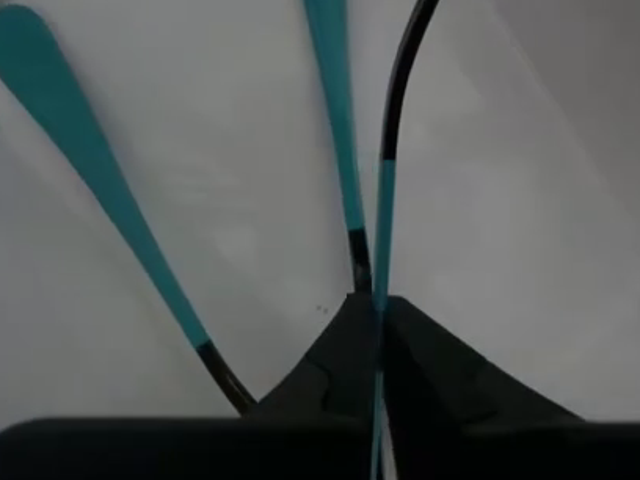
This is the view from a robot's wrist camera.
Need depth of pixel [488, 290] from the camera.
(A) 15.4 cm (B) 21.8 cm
(A)
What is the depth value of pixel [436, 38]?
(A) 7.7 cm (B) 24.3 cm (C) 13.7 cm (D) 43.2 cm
(C)
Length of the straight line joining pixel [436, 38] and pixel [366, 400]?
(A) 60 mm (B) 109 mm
(B)
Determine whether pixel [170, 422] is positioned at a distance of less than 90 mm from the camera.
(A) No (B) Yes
(B)
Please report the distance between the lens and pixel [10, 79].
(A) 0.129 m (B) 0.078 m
(A)
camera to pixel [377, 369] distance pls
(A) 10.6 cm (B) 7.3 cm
(B)
